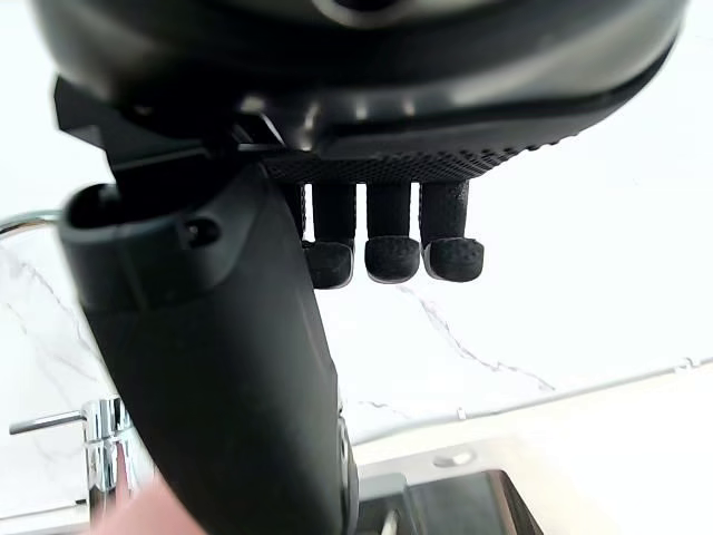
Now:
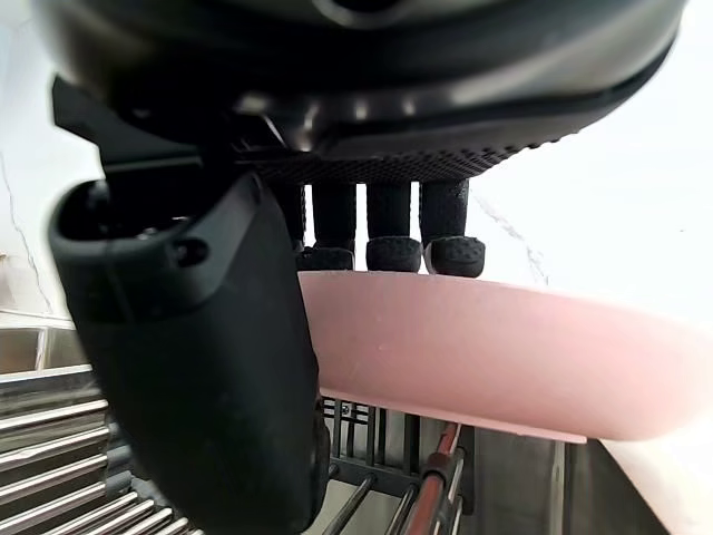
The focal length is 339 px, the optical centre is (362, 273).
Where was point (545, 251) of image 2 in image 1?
[435, 293]
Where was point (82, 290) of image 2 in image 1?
on the gripper
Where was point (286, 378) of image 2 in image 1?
on the gripper
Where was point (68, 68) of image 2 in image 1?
on the gripper
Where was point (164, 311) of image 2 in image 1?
on the gripper
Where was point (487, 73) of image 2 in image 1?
on the gripper
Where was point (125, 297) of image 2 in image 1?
on the gripper
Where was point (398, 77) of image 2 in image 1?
on the gripper
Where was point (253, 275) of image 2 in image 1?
on the gripper
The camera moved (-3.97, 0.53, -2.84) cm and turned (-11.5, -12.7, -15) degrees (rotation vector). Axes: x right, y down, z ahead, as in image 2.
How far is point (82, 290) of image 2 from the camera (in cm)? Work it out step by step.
In image 1: it moves with the camera, so can't triangulate
Depth by eye ~ 4.3 cm
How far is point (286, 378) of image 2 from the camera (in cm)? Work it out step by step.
In image 1: it moves with the camera, so can't triangulate
Depth by eye ~ 6.3 cm
